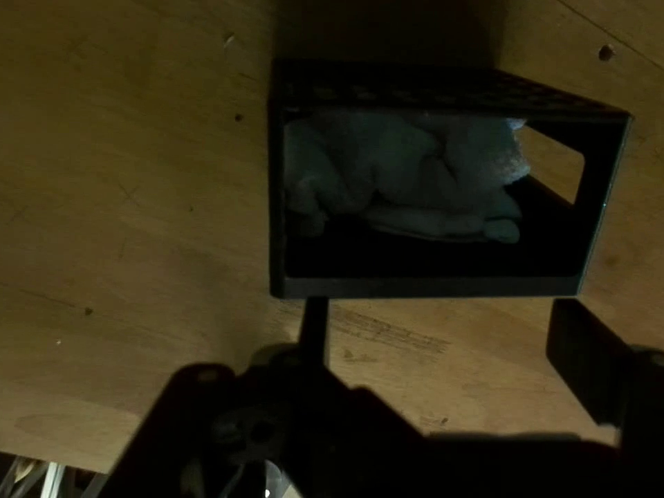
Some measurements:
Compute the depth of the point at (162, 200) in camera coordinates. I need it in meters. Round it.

Maybe 0.32m.

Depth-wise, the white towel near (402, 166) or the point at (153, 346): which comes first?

The white towel near (402, 166), I think.

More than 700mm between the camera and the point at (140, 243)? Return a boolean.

false

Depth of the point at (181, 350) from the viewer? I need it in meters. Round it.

Around 0.37m.

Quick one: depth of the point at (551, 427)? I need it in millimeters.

The point at (551, 427) sits about 450mm away.

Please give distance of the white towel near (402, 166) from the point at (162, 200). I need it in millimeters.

Just about 174mm.

